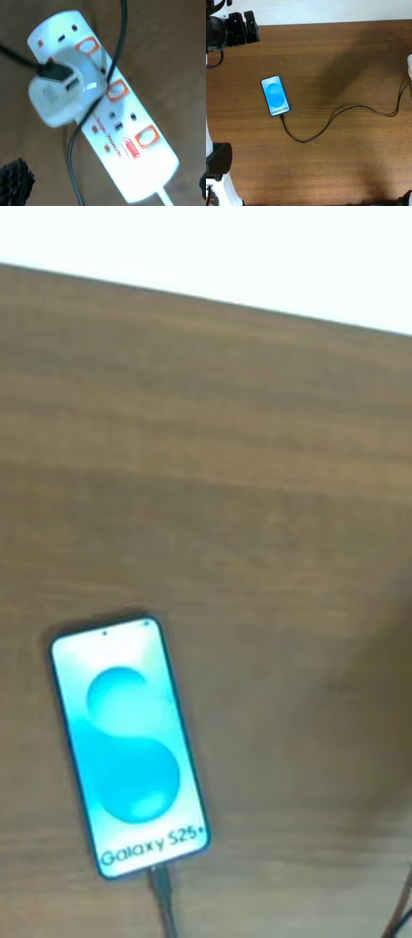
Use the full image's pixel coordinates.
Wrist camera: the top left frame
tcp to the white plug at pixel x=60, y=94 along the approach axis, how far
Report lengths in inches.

3.1 in

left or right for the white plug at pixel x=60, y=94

Left

